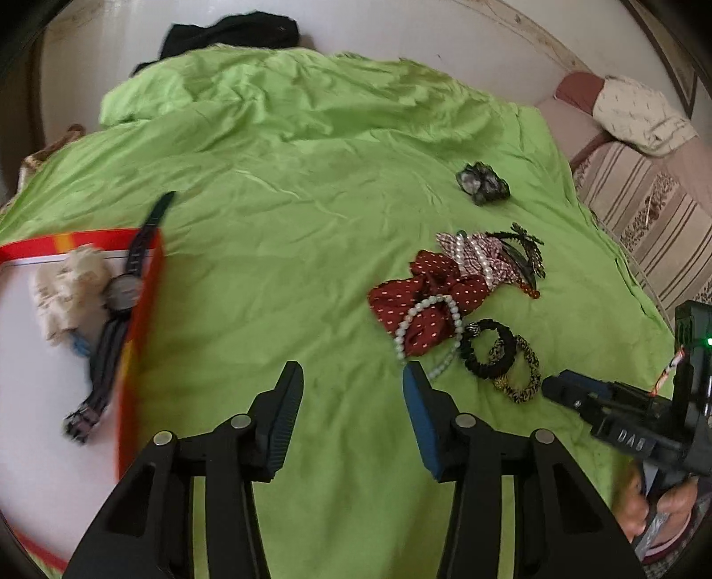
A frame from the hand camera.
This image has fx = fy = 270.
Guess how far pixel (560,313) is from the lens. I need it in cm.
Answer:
The depth is 26.8 centimeters.
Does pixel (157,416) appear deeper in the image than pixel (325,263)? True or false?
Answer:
false
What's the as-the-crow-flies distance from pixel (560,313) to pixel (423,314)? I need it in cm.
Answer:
It's about 22.0 centimeters.
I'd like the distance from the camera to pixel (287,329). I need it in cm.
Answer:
Maybe 18.2 centimeters.
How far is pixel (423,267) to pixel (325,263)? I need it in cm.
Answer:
About 8.2 centimeters apart.
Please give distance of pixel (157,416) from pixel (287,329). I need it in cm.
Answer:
Somewhere around 10.6 centimeters.
